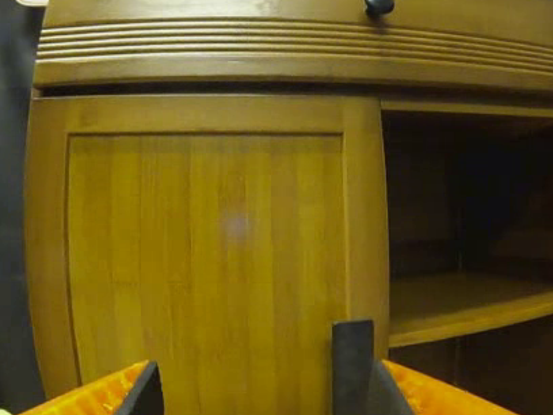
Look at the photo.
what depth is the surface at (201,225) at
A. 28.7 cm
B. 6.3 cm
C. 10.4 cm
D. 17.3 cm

A.

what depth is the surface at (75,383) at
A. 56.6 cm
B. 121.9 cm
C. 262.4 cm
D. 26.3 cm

D.

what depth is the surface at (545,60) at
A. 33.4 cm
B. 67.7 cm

A.

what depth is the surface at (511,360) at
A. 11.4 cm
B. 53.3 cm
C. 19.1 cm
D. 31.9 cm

B.

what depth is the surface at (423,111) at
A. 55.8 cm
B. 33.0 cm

B.

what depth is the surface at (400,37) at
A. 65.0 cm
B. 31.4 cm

B.

